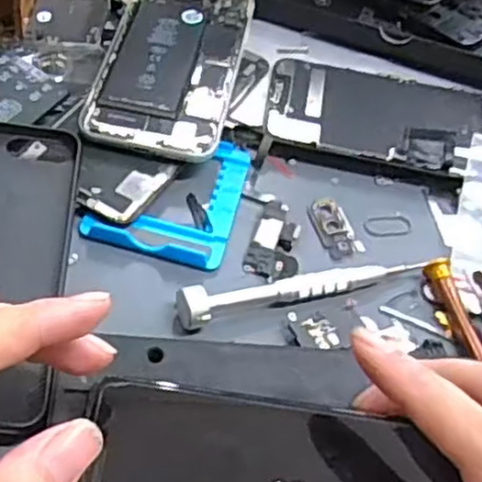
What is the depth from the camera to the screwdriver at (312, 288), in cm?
32.9
